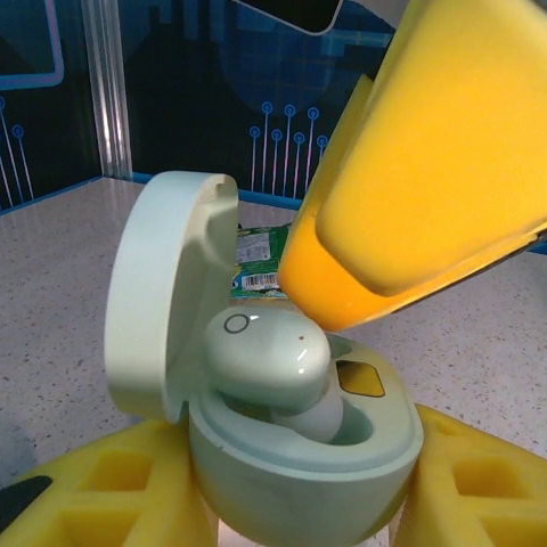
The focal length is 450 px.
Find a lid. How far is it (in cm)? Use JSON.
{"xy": [176, 255], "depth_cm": 5.4}
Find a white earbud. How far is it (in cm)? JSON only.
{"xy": [267, 356], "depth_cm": 6.3}
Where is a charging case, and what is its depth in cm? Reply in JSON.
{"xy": [284, 489], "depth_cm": 5.8}
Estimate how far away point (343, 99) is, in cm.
64.0
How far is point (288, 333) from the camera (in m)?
0.07
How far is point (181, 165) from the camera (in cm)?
76.3
